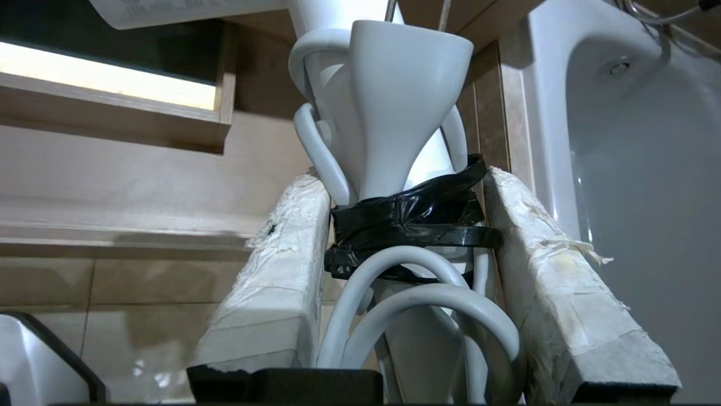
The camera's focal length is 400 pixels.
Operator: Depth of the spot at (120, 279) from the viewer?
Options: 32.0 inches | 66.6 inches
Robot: 32.0 inches
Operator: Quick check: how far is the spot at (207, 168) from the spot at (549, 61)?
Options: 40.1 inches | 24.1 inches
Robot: 24.1 inches
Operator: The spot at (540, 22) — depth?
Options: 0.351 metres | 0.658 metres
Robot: 0.658 metres
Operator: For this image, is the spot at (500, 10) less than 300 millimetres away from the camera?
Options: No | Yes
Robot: No
